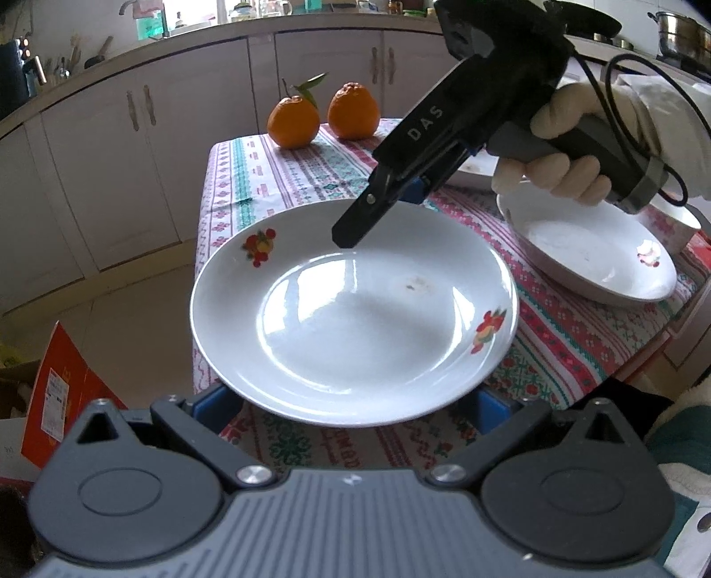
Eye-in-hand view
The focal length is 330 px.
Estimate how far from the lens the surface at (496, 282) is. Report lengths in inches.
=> 7 inches
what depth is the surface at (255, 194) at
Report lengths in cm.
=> 33 centimeters
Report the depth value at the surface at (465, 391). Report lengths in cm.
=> 12 centimeters
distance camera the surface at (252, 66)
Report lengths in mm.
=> 829 millimeters
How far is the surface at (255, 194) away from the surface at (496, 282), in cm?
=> 26 centimeters
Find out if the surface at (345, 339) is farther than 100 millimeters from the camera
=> yes
